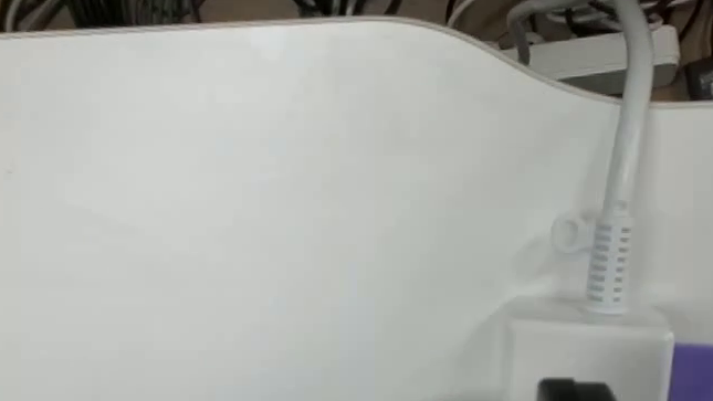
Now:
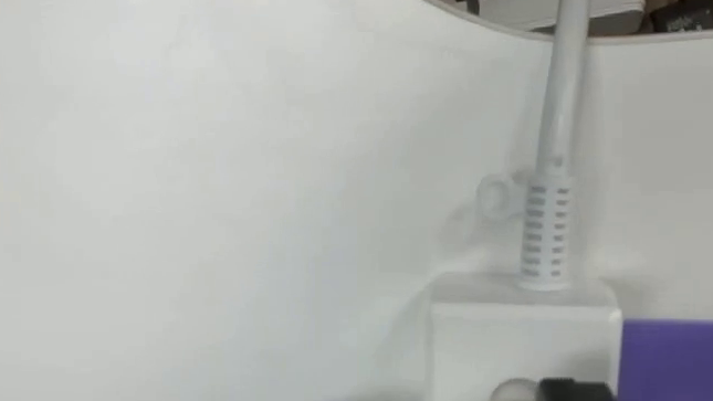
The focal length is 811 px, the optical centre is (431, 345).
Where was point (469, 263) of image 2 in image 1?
[539, 290]
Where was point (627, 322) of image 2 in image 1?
[678, 344]
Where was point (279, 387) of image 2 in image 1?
[366, 392]
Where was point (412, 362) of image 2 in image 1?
[485, 375]
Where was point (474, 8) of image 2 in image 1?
[525, 57]
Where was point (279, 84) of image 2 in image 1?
[384, 132]
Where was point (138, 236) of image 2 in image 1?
[254, 257]
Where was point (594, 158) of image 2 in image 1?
[652, 203]
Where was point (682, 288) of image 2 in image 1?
out of view
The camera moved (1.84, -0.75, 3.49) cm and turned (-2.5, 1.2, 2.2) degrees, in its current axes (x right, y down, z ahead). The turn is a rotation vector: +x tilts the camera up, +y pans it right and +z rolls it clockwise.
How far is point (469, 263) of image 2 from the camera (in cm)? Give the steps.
In image 1: (539, 290)
Lens distortion: small
Without the rotation = (539, 290) rotated by (2.5, -1.2, -2.2) degrees = (519, 251)
Shift in x = 519 - 469 = 50 px
Pixels from centre = 519 - 431 = 88 px
Depth = (focal length * move right - pixels from centre * move ahead) / shift = (811 * 1.84 - 88 * 3.49) / 50 = (1492.24 - 307.12) / 50 = 1185.12 / 50 = 23.7 cm
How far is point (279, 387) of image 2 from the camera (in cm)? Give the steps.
In image 1: (366, 392)
Lens distortion: small
Without the rotation = (366, 392) rotated by (2.5, -1.2, -2.2) degrees = (350, 359)
Shift in x = 350 - 279 = 71 px
Pixels from centre = 350 - 431 = -81 px
Depth = (focal length * move right - pixels from centre * move ahead) / shift = (811 * 1.84 - (-81) * 3.49) / 71 = (1492.24 - (-282.69)) / 71 = 1774.93 / 71 = 25.0 cm
